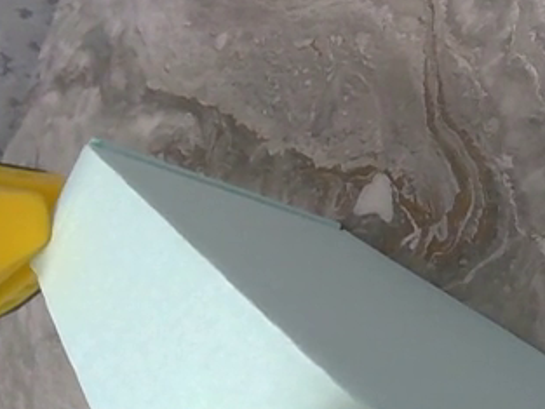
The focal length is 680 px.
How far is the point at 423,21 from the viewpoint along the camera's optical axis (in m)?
0.262

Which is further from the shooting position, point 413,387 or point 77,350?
point 77,350

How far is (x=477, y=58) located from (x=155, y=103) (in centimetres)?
25.4

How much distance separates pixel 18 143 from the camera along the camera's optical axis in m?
0.662

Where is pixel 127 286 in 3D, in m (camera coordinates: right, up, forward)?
(-0.031, -0.018, 0.155)

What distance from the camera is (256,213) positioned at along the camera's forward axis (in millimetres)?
205

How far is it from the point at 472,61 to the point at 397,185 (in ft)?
0.169

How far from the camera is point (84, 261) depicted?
0.588 ft

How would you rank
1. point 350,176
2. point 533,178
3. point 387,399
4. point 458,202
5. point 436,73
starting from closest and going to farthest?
1. point 387,399
2. point 533,178
3. point 458,202
4. point 436,73
5. point 350,176

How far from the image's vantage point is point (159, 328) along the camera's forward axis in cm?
13.8

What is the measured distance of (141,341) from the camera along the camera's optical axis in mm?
141

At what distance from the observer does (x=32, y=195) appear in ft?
0.665

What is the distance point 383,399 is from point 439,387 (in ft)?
0.065

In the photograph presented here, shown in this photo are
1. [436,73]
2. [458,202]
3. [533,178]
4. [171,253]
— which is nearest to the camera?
[171,253]

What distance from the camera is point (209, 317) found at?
12.5 centimetres

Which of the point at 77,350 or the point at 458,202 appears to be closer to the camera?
the point at 77,350

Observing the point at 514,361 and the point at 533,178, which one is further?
the point at 533,178

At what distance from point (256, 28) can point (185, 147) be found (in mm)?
77

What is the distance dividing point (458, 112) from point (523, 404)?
0.446 feet

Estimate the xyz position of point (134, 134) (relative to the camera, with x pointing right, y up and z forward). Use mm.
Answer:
(-86, 44, 453)

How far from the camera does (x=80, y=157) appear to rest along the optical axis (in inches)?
8.00

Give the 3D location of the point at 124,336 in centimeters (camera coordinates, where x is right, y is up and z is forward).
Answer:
(-3.1, -2.8, 14.8)

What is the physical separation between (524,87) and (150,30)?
0.328m
